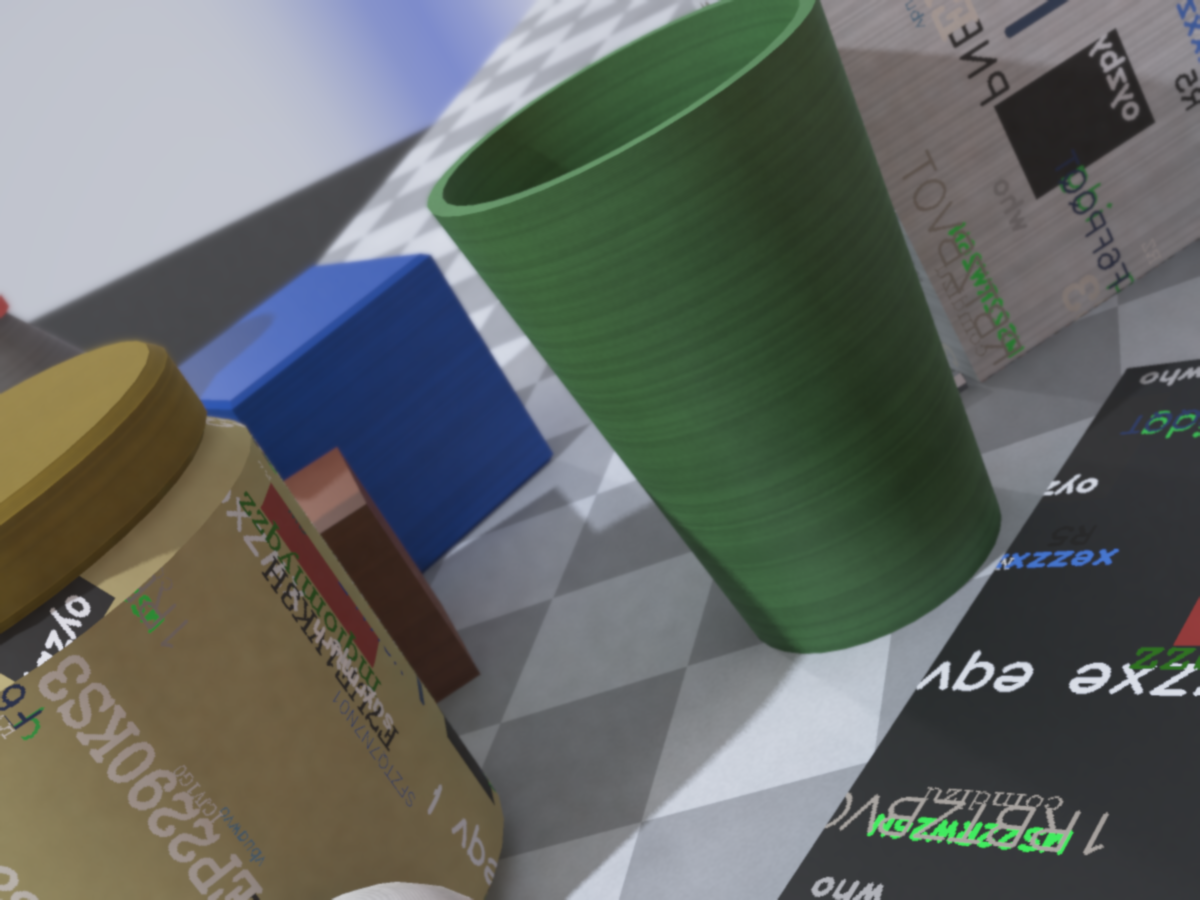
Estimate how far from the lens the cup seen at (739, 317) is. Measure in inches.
approx. 10.6 in
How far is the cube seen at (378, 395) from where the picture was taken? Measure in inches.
approx. 16.3 in
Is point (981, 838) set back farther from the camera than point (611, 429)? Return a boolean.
false
